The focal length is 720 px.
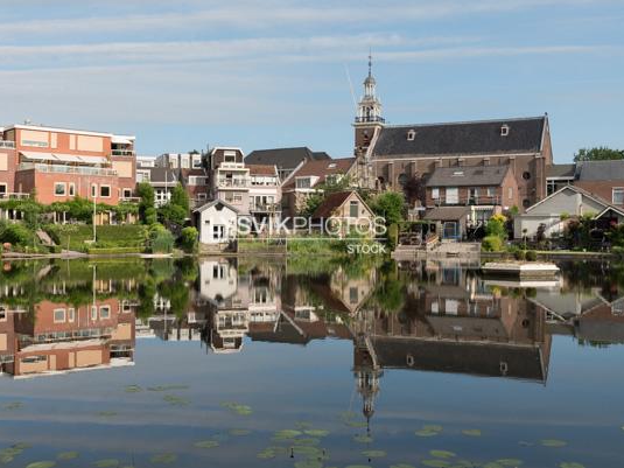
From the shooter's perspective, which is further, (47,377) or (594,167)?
(594,167)

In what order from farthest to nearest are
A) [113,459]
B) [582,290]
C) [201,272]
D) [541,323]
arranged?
[201,272] > [582,290] > [541,323] > [113,459]

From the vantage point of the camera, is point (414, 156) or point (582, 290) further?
point (414, 156)

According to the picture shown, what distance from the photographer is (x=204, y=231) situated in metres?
60.6

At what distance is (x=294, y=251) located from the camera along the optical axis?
55.4 meters

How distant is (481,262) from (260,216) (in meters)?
26.9

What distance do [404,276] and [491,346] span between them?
19870mm

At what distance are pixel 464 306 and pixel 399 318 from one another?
3.68 metres

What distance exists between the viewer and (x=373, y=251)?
57685 millimetres

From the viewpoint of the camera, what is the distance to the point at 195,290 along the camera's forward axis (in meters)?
27.1

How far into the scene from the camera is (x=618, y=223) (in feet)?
180

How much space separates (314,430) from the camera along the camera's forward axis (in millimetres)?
8867

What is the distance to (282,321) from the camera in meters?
18.9

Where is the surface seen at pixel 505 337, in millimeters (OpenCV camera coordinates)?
(4330, 2322, 16228)

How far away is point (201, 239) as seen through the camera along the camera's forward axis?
6039 centimetres

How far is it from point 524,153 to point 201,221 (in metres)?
31.6

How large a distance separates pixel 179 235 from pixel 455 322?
146ft

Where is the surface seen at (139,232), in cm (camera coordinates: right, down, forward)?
(-1329, -9, 5568)

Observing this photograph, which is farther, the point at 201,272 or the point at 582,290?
the point at 201,272

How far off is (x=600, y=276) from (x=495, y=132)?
1575 inches

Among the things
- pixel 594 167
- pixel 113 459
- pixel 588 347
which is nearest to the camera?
pixel 113 459

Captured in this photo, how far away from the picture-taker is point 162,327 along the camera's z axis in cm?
1764

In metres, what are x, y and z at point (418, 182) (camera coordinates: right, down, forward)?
(10.76, -5.20, 73.50)
